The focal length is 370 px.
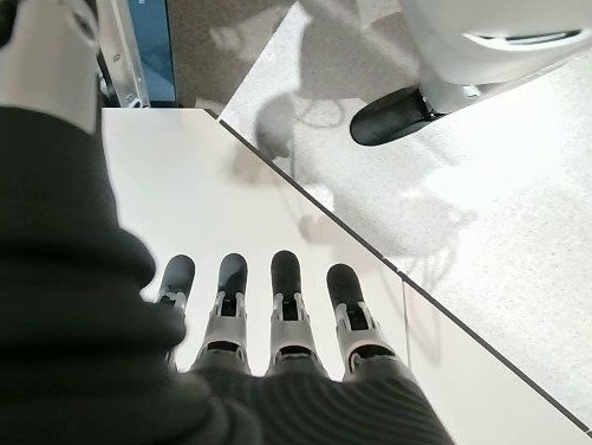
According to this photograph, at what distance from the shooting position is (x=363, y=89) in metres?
0.600

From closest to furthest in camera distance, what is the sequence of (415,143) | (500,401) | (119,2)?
(119,2) → (500,401) → (415,143)

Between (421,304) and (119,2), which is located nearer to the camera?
(119,2)

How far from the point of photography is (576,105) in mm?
562

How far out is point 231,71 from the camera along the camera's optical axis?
24.87 inches

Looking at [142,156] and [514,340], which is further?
[514,340]

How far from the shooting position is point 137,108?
43.8cm

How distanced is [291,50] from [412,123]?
0.229 metres

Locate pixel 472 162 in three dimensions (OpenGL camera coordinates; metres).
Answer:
(0.261, 0.093, -0.604)

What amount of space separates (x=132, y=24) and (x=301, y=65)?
323mm

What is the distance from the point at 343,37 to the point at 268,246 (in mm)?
397

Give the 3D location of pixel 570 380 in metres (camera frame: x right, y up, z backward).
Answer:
(0.417, -0.240, -0.673)

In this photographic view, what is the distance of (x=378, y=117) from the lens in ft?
1.908

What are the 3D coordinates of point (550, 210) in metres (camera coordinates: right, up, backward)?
(0.361, 0.022, -0.604)

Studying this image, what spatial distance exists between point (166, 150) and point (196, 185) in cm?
5.6

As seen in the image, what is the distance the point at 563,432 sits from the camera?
1.668 feet

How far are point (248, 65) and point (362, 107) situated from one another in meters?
0.207

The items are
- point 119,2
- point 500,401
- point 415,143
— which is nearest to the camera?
point 119,2

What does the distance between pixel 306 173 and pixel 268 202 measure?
0.728 ft

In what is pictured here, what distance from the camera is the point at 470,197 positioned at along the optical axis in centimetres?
61.7

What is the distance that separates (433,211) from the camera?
0.633 meters

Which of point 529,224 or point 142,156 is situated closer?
point 142,156

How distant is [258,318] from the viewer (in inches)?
10.86
